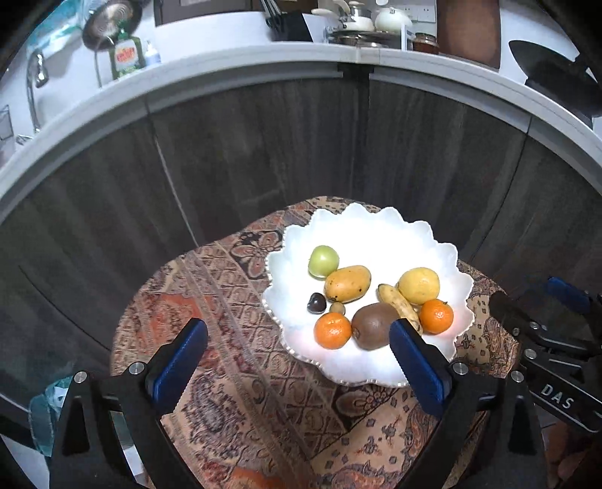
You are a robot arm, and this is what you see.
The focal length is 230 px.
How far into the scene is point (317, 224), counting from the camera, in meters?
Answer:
Depth: 0.360 meters.
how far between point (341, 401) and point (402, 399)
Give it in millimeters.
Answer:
About 77 millimeters, straight-line.
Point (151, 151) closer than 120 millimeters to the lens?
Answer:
No
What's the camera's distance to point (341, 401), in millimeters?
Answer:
Point (341, 401) sits about 231 millimeters away.
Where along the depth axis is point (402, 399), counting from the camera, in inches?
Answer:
Depth: 8.7 inches.
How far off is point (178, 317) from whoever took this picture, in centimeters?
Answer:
31.3 centimeters, roughly.
